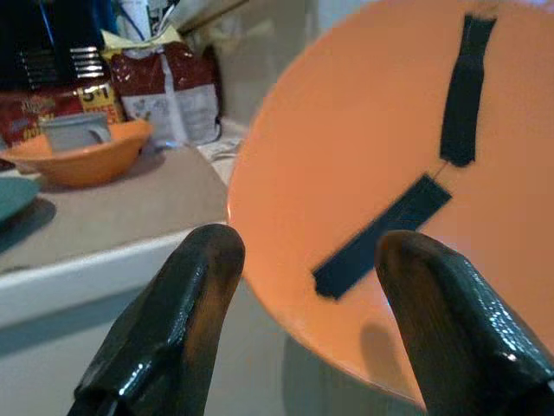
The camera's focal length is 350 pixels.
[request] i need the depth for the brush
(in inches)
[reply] not visible
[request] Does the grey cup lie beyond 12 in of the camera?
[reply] yes
